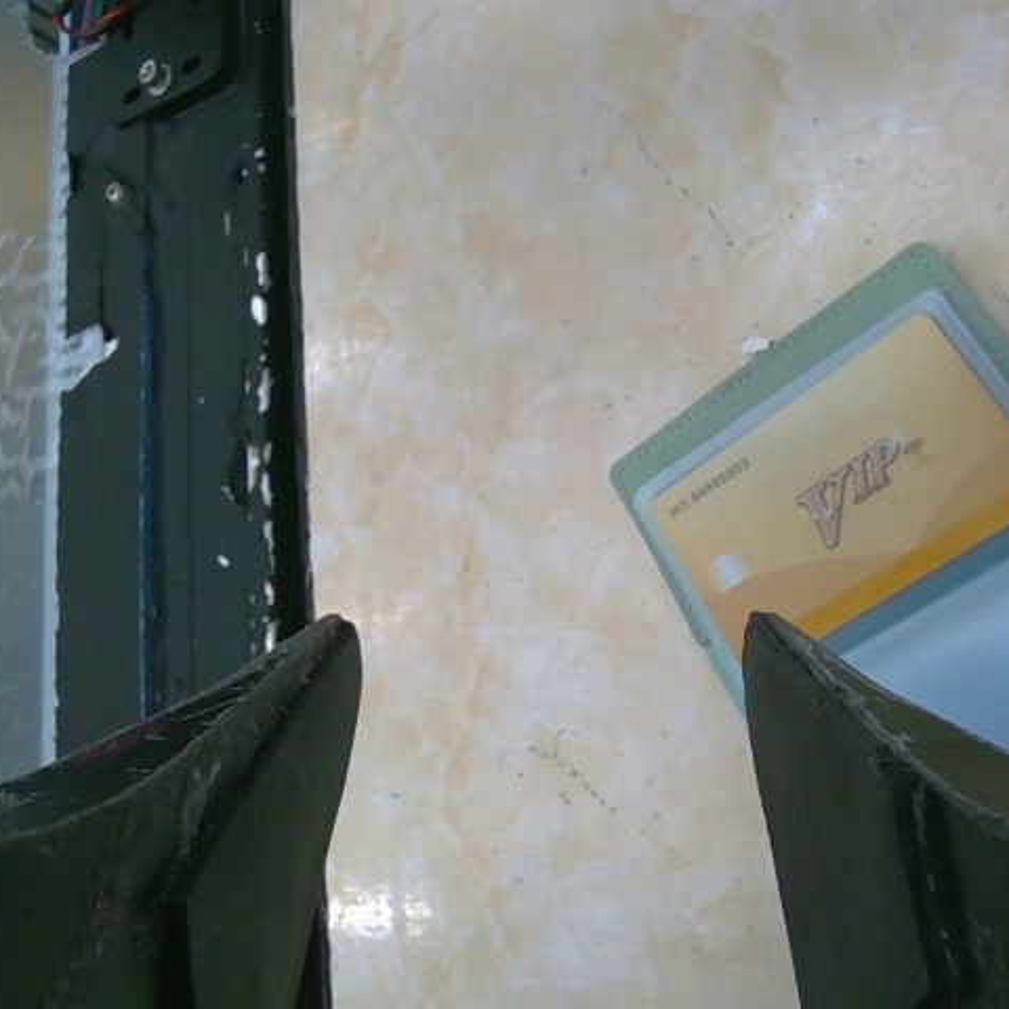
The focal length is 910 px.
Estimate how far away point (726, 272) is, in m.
0.257
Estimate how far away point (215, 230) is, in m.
0.357
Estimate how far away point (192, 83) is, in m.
0.360
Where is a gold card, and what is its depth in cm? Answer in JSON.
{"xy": [886, 471], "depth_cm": 21.9}
